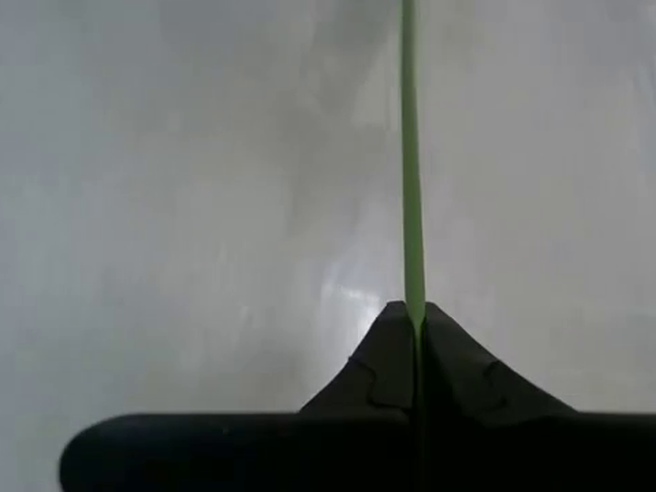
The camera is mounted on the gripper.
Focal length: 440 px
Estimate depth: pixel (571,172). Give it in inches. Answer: 8.9 inches
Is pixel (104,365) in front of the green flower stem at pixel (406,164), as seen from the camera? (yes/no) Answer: yes
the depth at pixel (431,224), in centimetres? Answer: 20.3 centimetres
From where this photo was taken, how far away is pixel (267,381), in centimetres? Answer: 17.4 centimetres
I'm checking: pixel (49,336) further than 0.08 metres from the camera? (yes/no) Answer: yes
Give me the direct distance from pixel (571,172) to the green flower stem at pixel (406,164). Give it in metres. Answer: 0.095 metres
